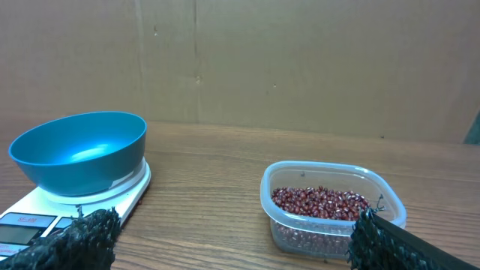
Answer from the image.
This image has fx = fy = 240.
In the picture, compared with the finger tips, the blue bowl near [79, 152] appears higher.
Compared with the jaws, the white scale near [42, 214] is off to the left.
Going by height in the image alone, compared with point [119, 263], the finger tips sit higher.
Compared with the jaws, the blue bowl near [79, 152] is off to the left.
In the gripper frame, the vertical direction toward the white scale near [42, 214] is down.
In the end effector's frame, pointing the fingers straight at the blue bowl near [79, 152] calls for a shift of 26.6 cm to the left and 12.4 cm down.
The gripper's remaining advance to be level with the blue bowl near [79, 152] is 27.8 cm.
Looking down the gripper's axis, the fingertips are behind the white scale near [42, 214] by 16.7 cm.
